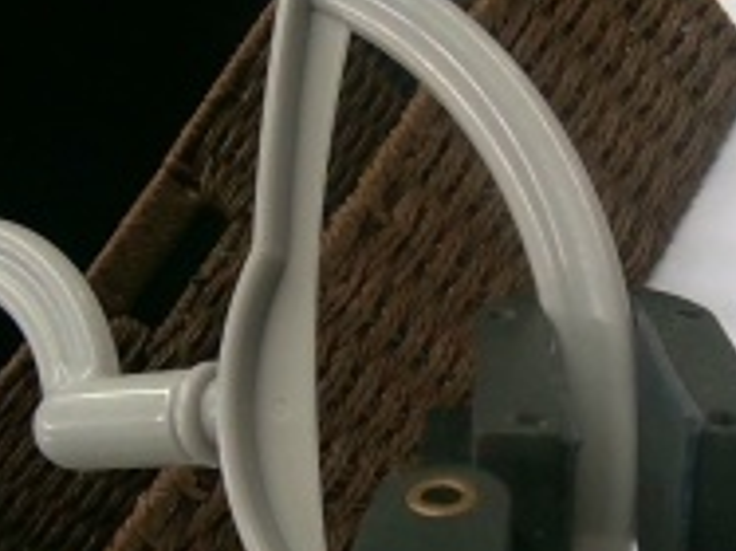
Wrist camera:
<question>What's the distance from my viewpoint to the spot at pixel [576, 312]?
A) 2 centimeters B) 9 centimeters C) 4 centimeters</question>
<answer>B</answer>
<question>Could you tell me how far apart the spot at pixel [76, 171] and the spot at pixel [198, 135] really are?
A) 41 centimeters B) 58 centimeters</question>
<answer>B</answer>
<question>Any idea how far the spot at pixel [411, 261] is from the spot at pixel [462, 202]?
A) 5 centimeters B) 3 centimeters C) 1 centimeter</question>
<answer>B</answer>
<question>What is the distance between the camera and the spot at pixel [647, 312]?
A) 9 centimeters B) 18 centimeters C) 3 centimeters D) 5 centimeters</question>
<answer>A</answer>
